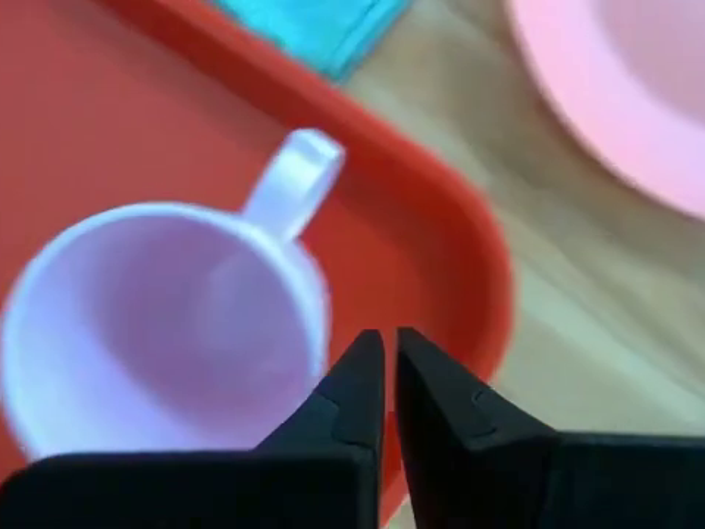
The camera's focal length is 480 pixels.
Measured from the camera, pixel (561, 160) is 0.222 m away.
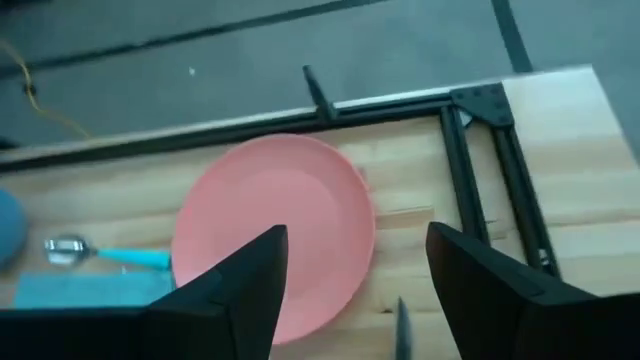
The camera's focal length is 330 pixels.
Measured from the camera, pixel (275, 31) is 1.768 m away.
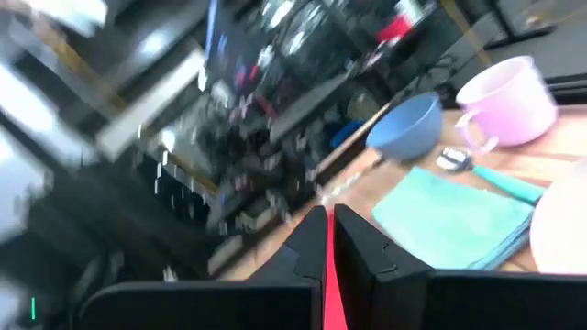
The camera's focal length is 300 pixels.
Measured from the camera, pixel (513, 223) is 0.305 m away.
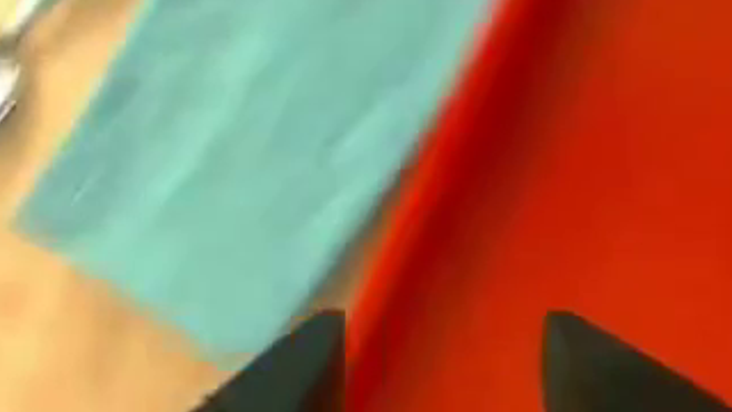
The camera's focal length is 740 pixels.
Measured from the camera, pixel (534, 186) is 0.257 m away.
